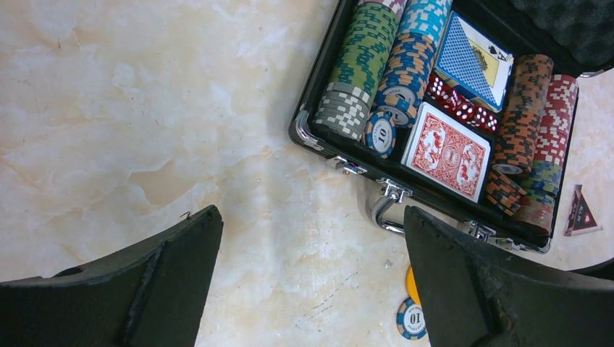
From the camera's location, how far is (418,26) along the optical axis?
0.856 feet

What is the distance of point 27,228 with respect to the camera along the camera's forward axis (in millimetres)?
190

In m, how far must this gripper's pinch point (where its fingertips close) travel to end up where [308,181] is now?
0.113

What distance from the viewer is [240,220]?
0.784ft

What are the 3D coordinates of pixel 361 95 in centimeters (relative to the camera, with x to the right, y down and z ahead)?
(3.7, -5.7, 23.0)

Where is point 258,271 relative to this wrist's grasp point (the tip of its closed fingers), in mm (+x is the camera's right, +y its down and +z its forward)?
(-41, 57, 92)

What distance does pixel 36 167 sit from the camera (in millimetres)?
194

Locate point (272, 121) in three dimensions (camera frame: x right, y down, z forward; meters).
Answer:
(-0.032, -0.042, 0.254)

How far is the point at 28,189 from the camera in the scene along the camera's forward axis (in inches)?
7.54

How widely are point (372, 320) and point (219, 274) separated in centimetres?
14.2

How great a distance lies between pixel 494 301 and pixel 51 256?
0.240 metres

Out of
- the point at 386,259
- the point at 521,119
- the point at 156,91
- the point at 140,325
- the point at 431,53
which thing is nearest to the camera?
the point at 140,325

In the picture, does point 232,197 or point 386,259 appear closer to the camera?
point 232,197

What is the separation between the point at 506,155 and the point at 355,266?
0.182m

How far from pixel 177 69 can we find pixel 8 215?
138 millimetres

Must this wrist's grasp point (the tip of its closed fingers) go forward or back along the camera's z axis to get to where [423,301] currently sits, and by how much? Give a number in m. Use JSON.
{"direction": "back", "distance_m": 0.027}

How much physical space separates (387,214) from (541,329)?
228 mm

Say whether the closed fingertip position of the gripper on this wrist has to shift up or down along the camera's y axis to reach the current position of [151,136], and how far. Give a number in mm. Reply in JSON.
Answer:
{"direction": "up", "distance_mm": 45}

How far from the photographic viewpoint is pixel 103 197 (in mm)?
206

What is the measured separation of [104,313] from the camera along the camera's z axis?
0.215 feet

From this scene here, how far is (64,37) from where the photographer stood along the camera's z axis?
20.4 centimetres

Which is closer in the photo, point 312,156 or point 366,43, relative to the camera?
point 366,43

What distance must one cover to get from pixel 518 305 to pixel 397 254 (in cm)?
23.2

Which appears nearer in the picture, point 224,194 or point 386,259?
point 224,194

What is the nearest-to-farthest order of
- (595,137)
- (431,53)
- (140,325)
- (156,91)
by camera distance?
1. (140,325)
2. (156,91)
3. (431,53)
4. (595,137)

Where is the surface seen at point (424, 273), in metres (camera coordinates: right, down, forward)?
(0.044, 0.039, 0.122)

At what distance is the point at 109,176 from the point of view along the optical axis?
0.208m
